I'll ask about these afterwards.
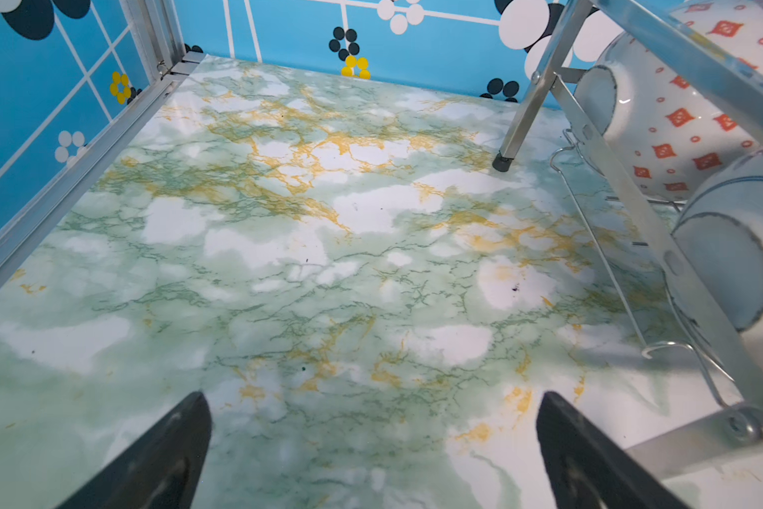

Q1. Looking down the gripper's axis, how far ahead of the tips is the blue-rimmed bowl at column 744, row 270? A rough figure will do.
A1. ~2 in

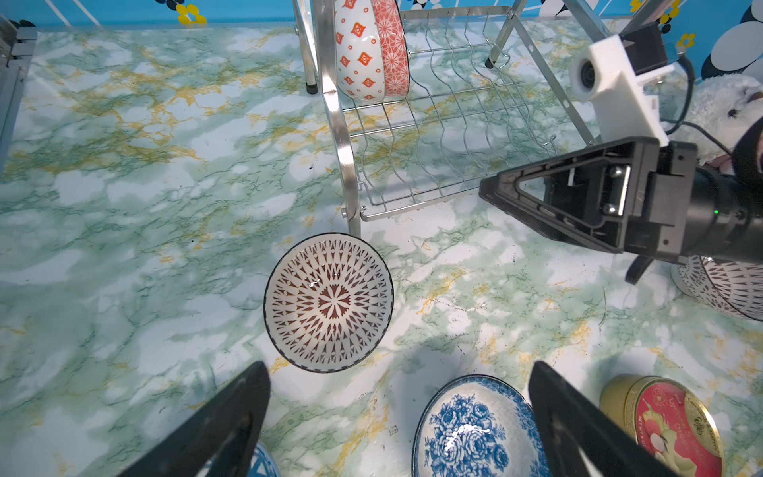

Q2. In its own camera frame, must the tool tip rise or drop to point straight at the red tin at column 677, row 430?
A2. Down

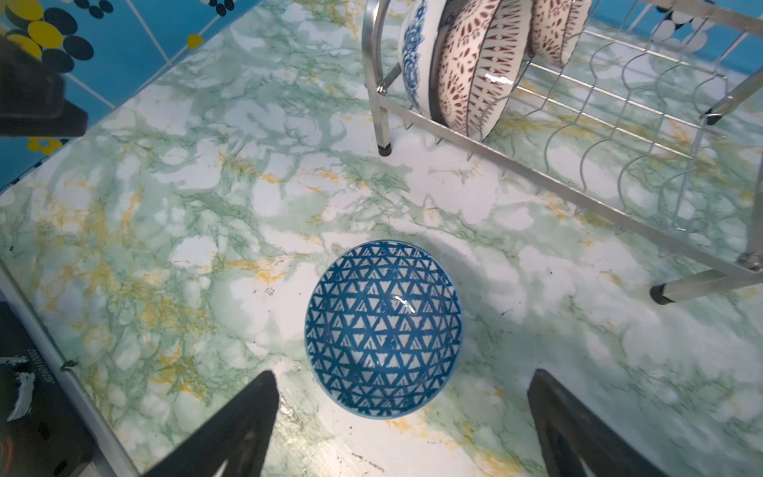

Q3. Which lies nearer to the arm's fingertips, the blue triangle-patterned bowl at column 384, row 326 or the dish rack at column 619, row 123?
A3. The blue triangle-patterned bowl

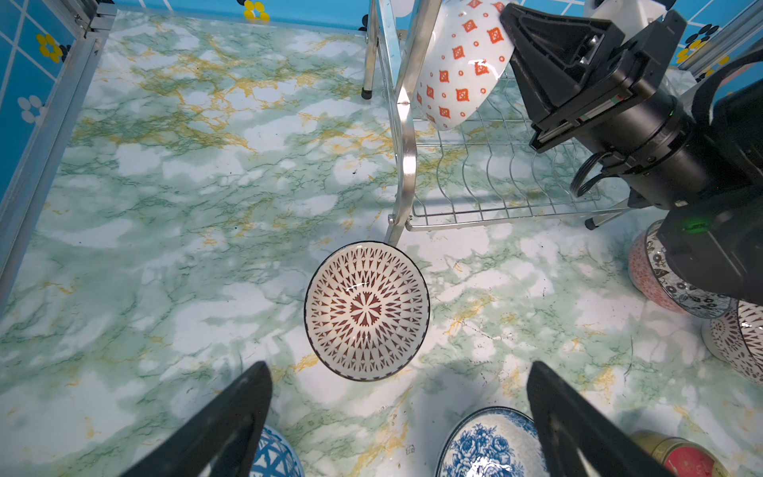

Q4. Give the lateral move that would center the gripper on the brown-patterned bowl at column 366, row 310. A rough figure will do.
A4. Left by 1 in

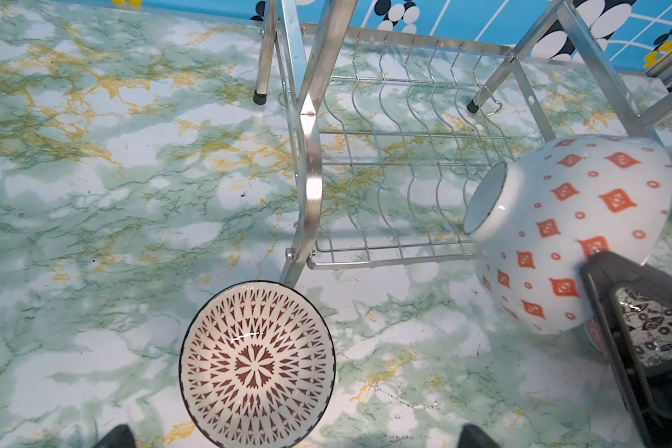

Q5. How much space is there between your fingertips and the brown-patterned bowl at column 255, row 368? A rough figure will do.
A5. ~8 in

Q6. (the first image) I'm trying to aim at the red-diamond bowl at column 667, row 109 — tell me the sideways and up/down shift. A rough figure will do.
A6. Right by 7 in, then up by 2 in

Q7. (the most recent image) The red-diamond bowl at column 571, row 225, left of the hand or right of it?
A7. Right

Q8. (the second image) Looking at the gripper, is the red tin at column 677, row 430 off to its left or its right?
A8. Right

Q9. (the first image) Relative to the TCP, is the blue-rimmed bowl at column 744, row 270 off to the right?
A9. Yes

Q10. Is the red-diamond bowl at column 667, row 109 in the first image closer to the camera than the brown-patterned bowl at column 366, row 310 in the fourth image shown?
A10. Yes

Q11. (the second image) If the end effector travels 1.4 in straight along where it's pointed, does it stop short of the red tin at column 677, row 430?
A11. Yes

